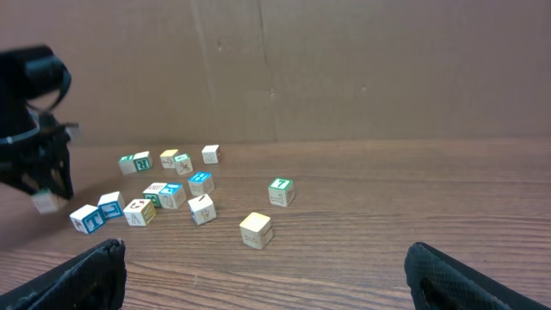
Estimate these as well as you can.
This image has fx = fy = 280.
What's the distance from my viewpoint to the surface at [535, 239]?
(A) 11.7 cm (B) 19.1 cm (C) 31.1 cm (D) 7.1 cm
C
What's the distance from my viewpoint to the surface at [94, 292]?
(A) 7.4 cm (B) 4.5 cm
A
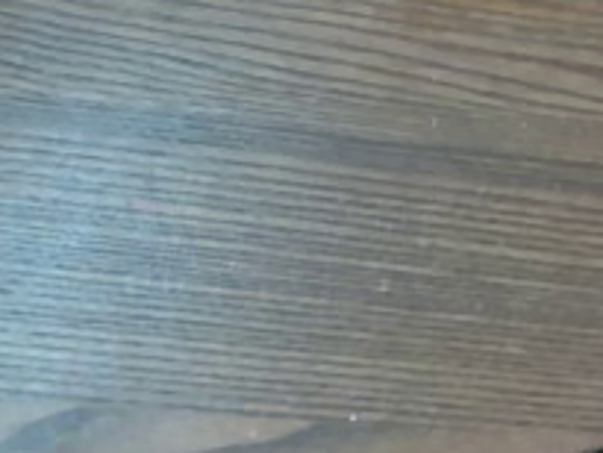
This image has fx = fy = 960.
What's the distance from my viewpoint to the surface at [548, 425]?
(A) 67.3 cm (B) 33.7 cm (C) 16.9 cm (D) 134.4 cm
B
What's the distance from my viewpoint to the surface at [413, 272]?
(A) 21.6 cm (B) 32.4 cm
B
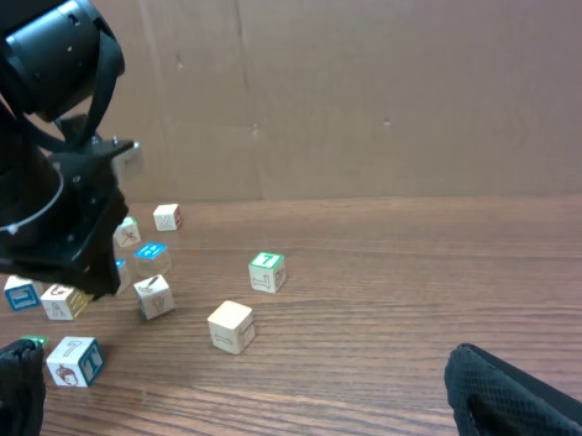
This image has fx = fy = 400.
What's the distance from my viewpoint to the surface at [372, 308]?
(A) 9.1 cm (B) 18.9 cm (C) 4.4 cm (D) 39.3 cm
D
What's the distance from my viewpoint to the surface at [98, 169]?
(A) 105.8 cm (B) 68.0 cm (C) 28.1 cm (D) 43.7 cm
C
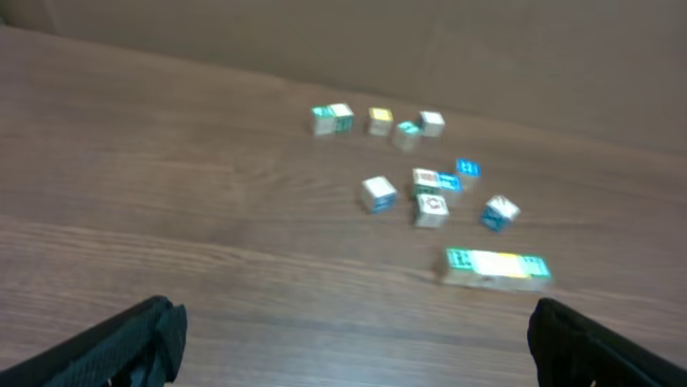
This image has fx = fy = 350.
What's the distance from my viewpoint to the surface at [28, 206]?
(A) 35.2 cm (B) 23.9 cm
A
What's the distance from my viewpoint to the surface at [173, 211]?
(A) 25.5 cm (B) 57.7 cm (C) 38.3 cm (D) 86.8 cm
C
